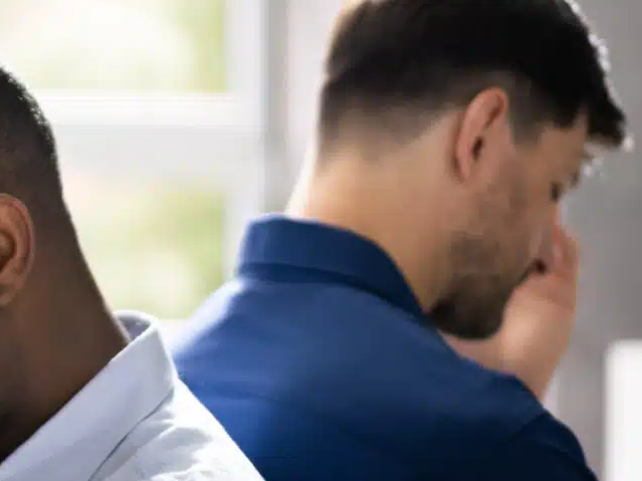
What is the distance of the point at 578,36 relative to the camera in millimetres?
1442

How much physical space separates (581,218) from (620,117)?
5.37 ft

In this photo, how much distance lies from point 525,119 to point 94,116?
2.08 meters

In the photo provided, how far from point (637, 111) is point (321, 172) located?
1903mm

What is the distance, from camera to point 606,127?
59.9 inches

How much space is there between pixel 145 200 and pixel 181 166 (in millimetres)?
108

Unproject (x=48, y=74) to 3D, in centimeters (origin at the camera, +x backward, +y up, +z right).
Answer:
(-341, 35, -57)

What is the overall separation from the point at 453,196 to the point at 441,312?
12 centimetres

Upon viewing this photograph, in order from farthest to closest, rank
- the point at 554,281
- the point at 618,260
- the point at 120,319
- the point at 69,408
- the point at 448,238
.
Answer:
1. the point at 618,260
2. the point at 554,281
3. the point at 448,238
4. the point at 120,319
5. the point at 69,408

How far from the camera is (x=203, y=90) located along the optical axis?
3.59 m

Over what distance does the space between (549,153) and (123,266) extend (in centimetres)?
214

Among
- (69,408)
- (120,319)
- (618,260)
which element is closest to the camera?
(69,408)

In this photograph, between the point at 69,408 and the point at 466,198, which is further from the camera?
the point at 466,198

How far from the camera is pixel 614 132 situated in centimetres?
153

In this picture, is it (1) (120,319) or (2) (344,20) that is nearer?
(1) (120,319)

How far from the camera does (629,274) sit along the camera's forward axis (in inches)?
127

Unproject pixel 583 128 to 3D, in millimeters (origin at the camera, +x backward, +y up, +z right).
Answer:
(-1496, 99, 229)

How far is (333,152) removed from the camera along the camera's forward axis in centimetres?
142

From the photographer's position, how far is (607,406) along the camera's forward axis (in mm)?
3176

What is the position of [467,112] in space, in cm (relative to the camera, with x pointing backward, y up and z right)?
(-138, 11, 12)

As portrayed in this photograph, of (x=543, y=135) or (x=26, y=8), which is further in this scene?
(x=26, y=8)

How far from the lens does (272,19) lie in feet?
11.9

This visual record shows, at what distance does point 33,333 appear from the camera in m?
1.00
